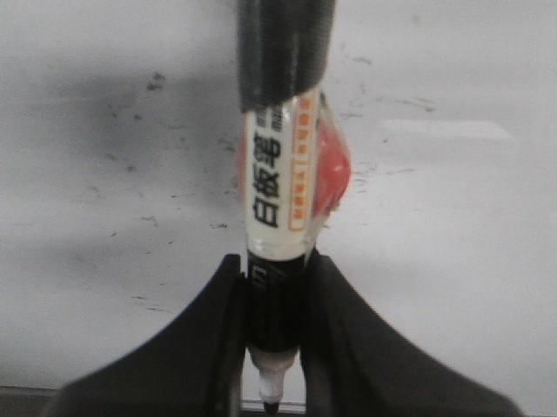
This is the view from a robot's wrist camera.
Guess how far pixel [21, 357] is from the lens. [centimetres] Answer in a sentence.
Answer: In camera coordinates, pixel [21, 357] has a depth of 29.0 cm.
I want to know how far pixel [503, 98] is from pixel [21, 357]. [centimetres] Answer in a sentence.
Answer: The direct distance between pixel [503, 98] and pixel [21, 357] works out to 32.2 cm.
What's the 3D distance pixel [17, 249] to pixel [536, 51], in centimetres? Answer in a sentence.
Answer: The actual distance between pixel [17, 249] and pixel [536, 51] is close to 21.6 cm.
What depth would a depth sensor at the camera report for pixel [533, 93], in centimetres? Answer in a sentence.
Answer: The camera sees pixel [533, 93] at a depth of 12.1 cm.
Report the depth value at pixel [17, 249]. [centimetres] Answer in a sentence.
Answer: From where the picture was taken, pixel [17, 249] is about 19.9 cm away.
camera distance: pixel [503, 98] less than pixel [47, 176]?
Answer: Yes
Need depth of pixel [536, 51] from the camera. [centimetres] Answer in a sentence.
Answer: Seen from the camera, pixel [536, 51] lies at a depth of 11.2 cm.
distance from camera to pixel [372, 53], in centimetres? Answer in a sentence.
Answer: The depth of pixel [372, 53] is 11.6 cm.
